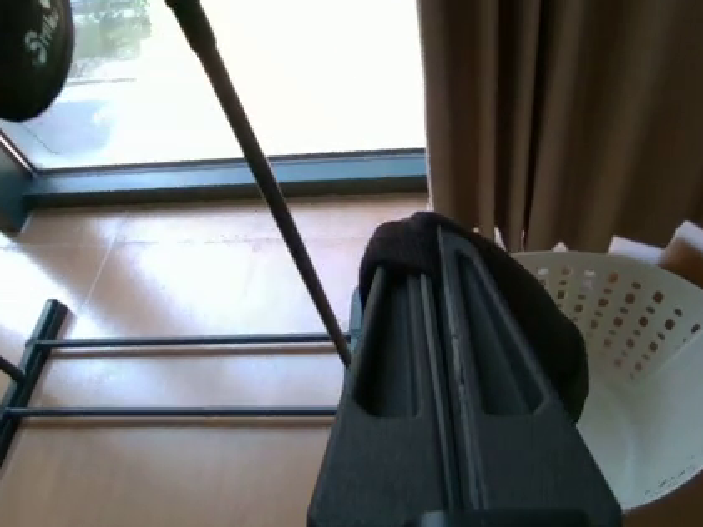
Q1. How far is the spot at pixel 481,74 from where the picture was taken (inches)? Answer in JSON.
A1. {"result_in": 33.0}

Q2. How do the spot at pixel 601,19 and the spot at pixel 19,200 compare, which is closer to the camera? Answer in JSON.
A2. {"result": "spot at pixel 601,19"}

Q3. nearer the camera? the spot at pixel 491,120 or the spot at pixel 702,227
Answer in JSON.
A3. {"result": "spot at pixel 491,120"}

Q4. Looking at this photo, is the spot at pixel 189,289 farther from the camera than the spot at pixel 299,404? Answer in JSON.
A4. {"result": true}

